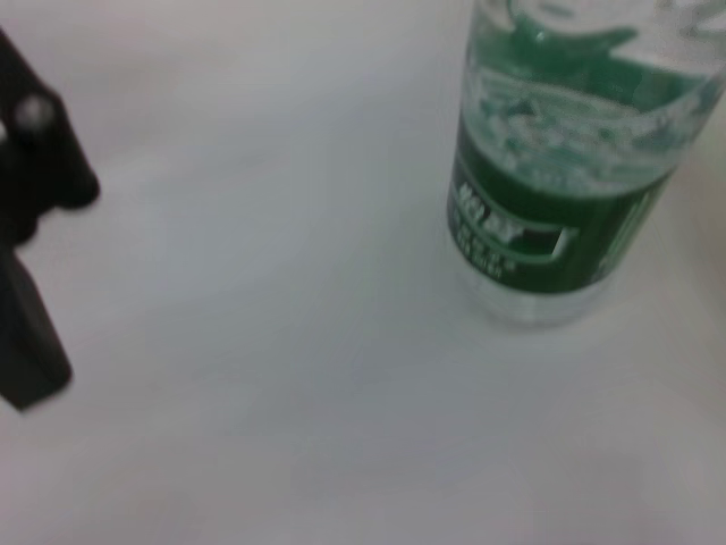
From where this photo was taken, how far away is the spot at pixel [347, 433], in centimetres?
Depth: 22.2 cm.

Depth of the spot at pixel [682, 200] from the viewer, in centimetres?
Maybe 25.7 cm.

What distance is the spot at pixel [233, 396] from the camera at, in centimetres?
Estimated at 22.9 cm.

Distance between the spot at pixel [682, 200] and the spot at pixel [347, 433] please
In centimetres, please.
Roughly 15.0 cm in a straight line.

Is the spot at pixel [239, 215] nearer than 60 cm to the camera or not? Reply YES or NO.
YES

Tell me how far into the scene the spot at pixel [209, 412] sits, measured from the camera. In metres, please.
Looks like 0.227 m.

